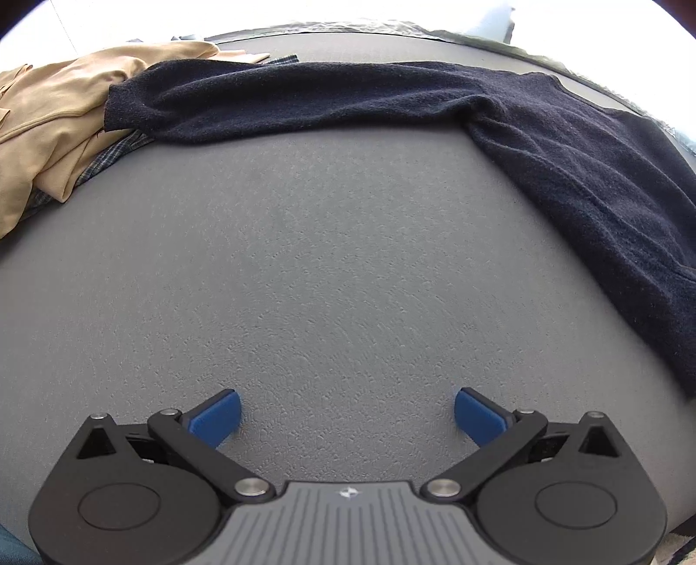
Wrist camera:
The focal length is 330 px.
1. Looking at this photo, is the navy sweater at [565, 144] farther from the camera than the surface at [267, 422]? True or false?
True.
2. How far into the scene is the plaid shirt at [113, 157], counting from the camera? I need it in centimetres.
Approx. 24.2 centimeters.
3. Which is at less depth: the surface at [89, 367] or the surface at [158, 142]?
The surface at [89, 367].
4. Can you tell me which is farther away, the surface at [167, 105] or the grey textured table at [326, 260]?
The surface at [167, 105].
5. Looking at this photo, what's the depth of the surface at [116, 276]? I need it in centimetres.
Approx. 18.2 centimeters.
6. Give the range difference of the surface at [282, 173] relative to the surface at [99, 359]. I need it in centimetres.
Approx. 6.4 centimeters.
